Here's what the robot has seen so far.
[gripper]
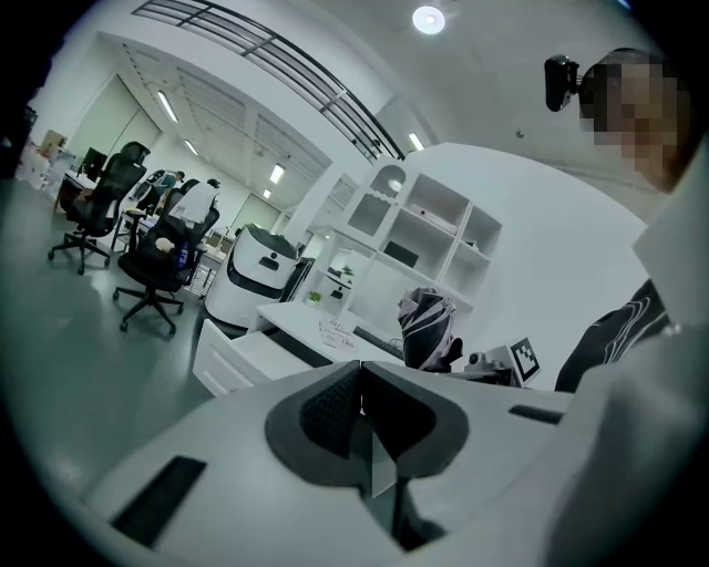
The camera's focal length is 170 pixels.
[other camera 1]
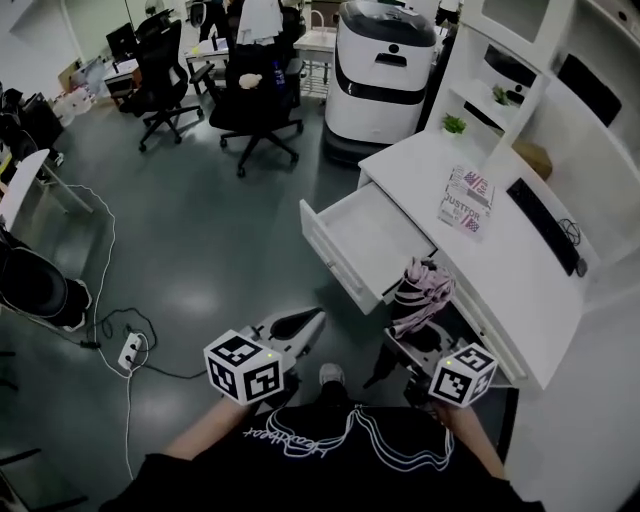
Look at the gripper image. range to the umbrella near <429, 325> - 21 cm
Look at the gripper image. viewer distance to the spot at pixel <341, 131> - 206 cm
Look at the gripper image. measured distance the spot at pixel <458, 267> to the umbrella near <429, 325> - 115 cm
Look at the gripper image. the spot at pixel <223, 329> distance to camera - 111 cm
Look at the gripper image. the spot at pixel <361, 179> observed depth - 232 cm
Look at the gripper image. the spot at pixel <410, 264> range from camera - 96 cm
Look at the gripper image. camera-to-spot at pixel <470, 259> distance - 102 cm
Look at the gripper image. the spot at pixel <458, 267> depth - 114 cm
